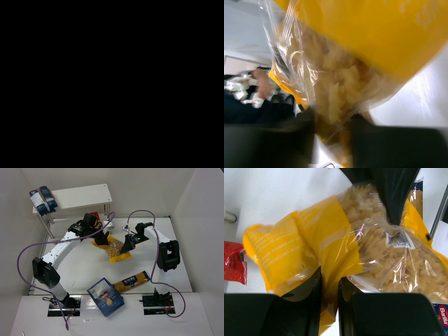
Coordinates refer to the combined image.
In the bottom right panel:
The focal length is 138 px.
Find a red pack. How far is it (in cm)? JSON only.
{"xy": [234, 266], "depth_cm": 25.4}
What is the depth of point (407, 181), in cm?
15.8
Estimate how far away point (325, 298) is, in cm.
10.9
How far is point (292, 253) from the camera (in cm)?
14.2
